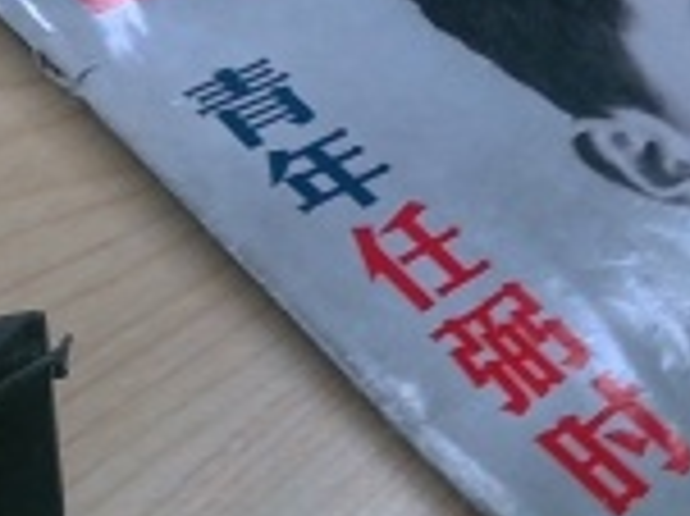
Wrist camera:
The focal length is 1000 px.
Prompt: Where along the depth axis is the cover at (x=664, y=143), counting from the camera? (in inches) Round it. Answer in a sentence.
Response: The camera is separated from the cover at (x=664, y=143) by 6 inches.

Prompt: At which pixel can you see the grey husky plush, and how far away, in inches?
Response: I don't see any grey husky plush in this image.

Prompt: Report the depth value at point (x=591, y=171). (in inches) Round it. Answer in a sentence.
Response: The depth at point (x=591, y=171) is 6 inches.

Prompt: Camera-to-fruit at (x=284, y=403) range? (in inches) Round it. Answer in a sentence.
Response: This photo doesn't show any fruit.

